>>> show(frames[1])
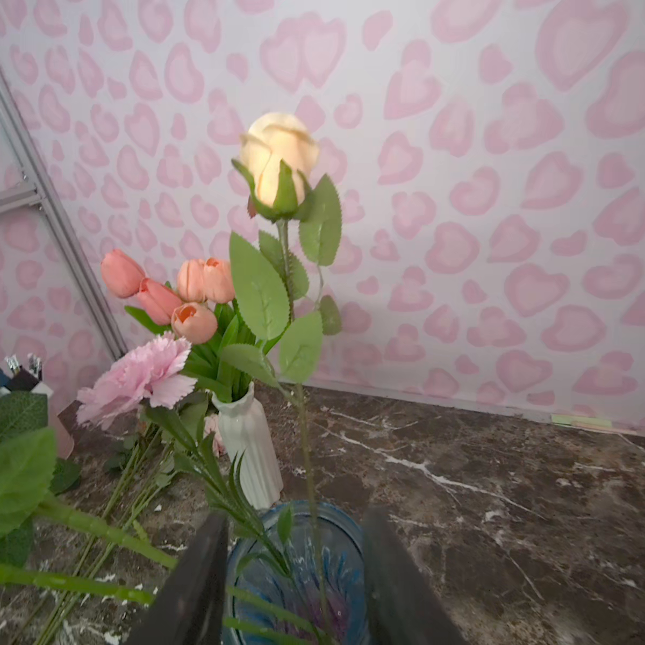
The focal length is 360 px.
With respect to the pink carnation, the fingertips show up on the right side of the frame.
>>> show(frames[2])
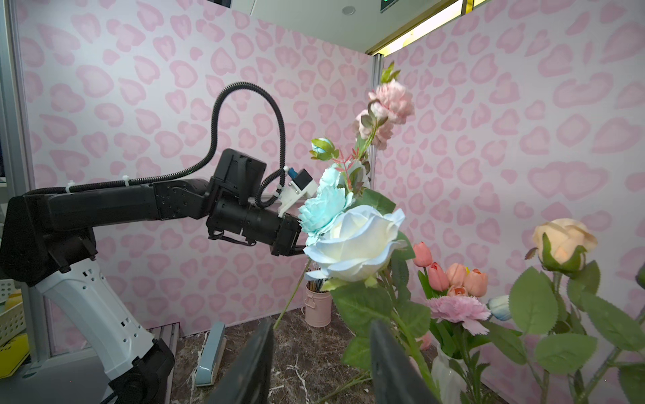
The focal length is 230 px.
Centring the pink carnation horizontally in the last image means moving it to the left.
